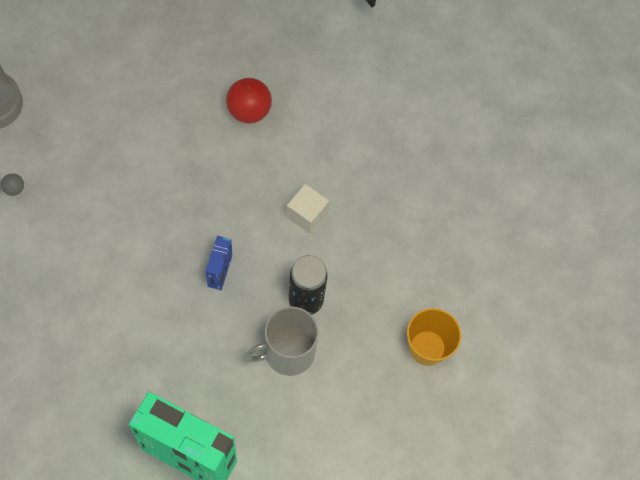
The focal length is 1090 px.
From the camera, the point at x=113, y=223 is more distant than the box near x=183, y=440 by 0.34 metres.
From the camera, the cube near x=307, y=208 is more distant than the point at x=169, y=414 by 0.29 metres.
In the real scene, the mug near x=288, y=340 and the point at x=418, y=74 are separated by 0.58 metres, point to point.
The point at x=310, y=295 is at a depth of 1.77 metres.
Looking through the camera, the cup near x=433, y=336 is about 1.87 metres away.
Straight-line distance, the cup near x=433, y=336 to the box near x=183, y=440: 0.50 metres.
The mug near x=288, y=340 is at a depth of 1.86 metres.
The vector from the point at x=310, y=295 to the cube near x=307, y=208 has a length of 0.19 metres.
